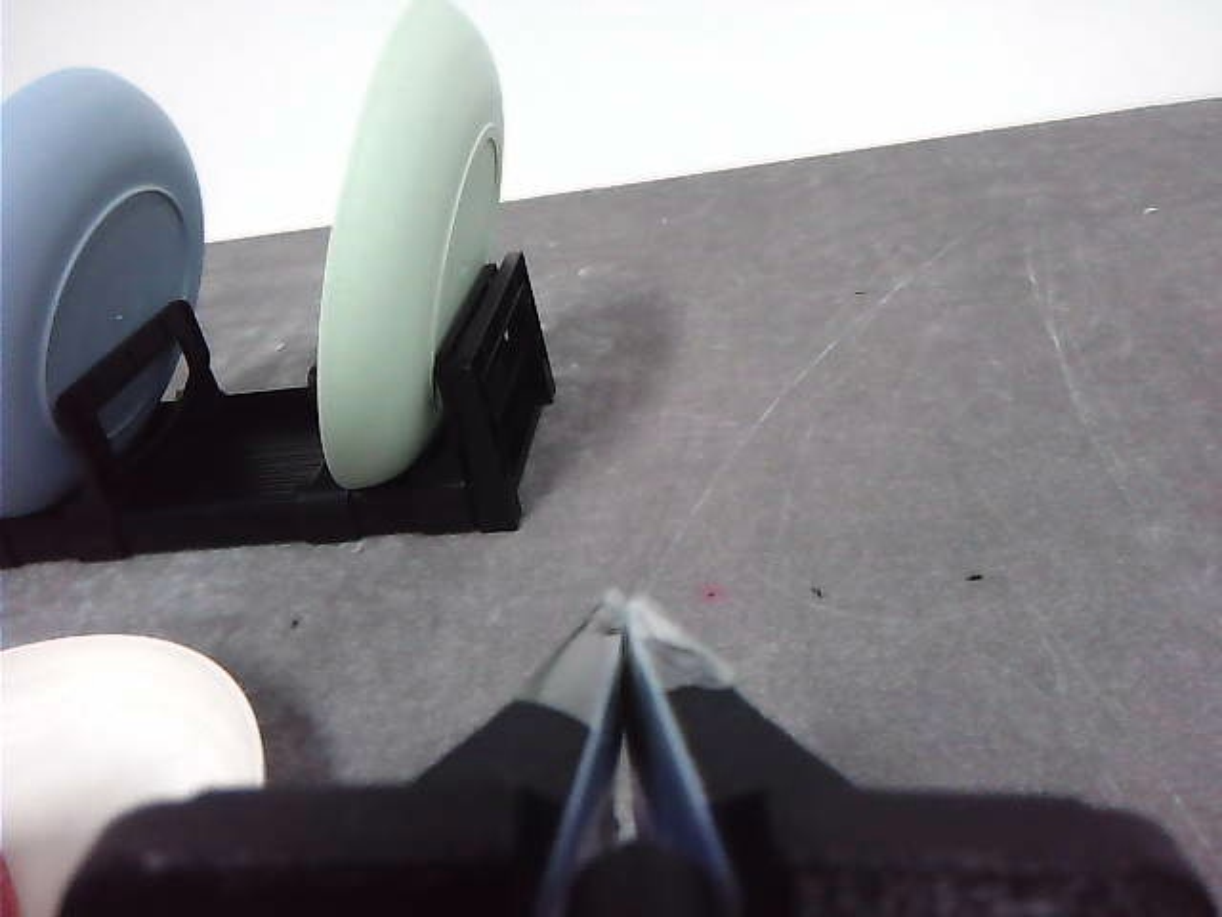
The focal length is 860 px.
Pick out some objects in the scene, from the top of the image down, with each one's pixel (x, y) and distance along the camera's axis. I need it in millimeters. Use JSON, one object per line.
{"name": "blue plate", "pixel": [102, 211], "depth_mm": 338}
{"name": "white plate", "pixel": [411, 235], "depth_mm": 278}
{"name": "white plate", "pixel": [96, 730], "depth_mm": 284}

